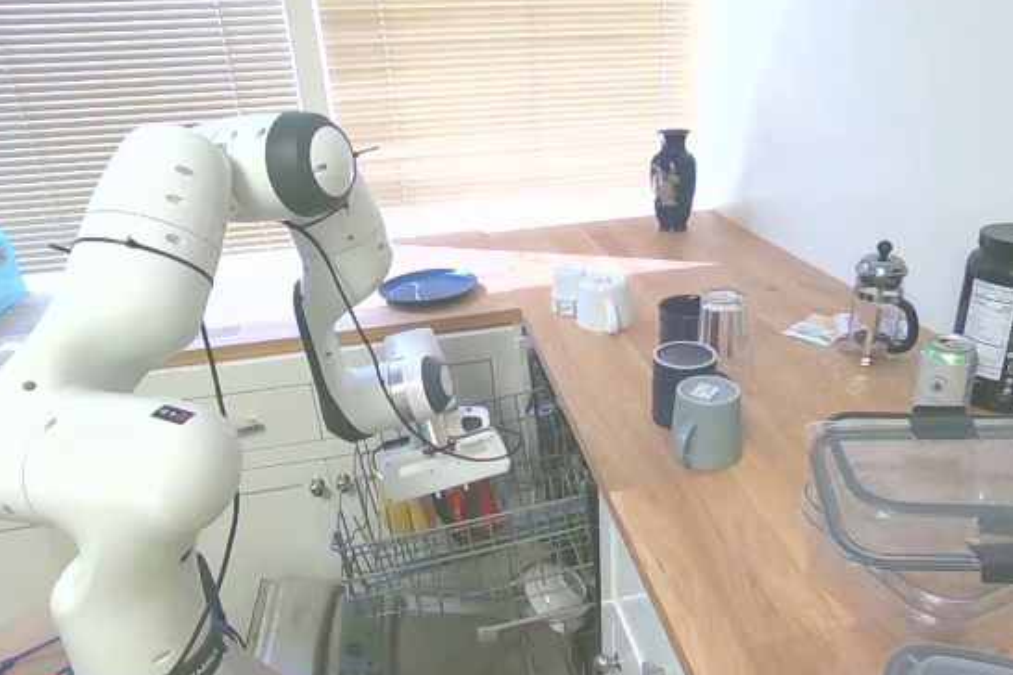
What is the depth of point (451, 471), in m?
1.128
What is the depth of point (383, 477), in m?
1.118
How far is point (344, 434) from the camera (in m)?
1.001
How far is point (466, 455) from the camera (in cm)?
112.8
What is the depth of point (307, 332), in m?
0.923
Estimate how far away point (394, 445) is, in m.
1.133
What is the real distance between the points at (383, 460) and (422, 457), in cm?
5.9
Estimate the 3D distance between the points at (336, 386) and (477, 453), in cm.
25.8
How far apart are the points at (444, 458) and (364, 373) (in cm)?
20.5
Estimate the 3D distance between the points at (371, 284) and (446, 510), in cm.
42.7
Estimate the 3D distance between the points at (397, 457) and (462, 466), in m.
0.101
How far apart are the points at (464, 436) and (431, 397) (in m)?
0.139
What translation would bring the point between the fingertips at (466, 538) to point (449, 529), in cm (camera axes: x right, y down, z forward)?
-2.5, -1.9, -1.6
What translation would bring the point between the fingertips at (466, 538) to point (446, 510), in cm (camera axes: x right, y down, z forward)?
-3.0, -4.9, -1.9
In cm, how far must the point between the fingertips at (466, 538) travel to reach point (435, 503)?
8.0
